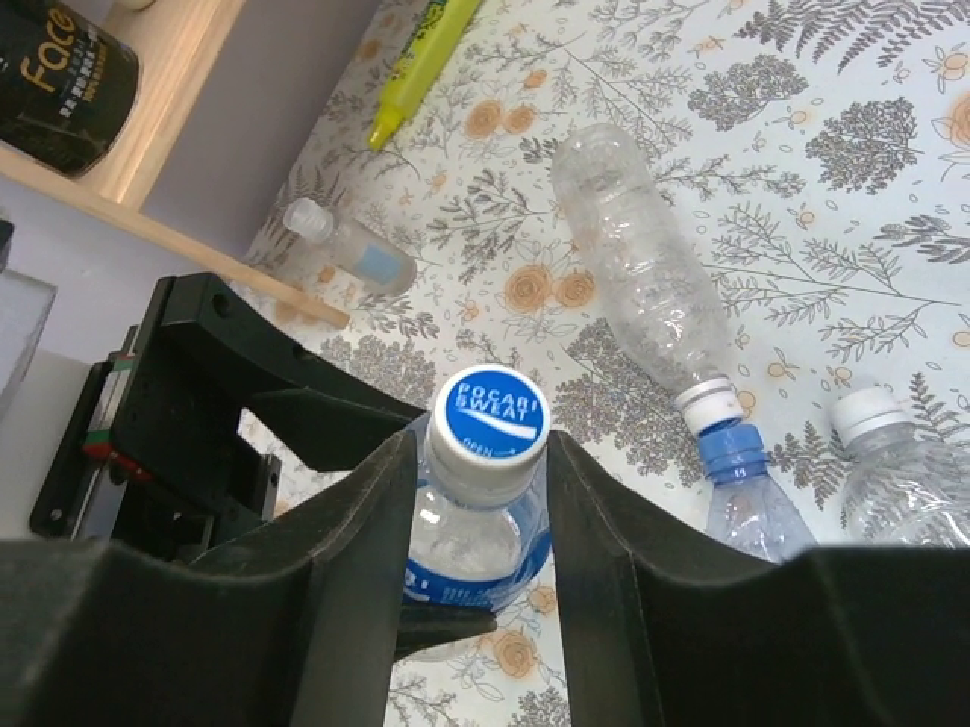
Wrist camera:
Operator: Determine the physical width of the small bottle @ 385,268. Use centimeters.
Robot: 3.7 centimeters
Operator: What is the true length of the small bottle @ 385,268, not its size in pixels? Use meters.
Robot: 0.119 meters
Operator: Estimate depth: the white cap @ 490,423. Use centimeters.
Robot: 14.0 centimeters
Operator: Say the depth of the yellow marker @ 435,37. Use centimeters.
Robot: 55.5 centimeters
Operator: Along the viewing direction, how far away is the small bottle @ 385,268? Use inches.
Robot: 19.3 inches
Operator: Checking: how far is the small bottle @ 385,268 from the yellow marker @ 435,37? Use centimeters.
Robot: 24.1 centimeters
